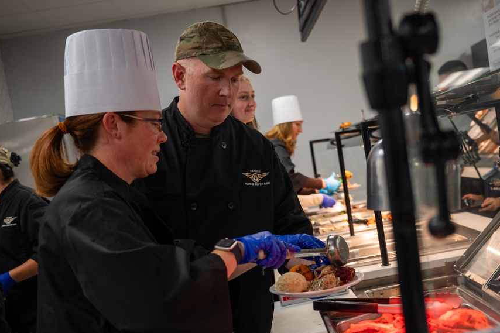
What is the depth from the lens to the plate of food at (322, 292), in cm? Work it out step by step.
Opposite edges: (270, 292), (364, 278)
Physical span across the view: about 31.5 cm
Apparent span = sqrt((364 - 270)^2 + (292 - 278)^2) = 95 px
Focal length: about 470 px
Depth = focal length * physical span / apparent span = 470 * 31.5 / 95 = 155.8 cm
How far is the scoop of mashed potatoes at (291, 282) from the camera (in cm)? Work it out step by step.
Opposite edges: (275, 282), (308, 284)
Physical span across the view: about 11.1 cm
Apparent span = sqrt((308 - 275)^2 + (284 - 282)^2) = 33 px
Depth = focal length * physical span / apparent span = 470 * 11.1 / 33 = 158.1 cm
